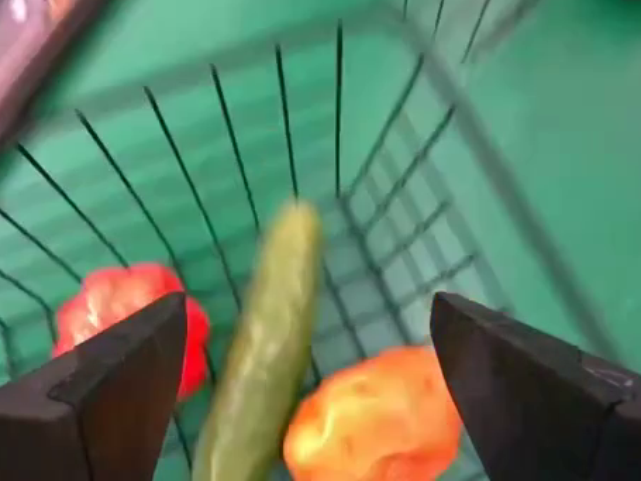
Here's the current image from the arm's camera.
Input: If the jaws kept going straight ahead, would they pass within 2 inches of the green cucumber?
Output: No
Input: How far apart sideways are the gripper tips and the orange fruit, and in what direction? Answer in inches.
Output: Right by 1.4 inches
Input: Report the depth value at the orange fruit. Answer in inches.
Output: 8.0 inches
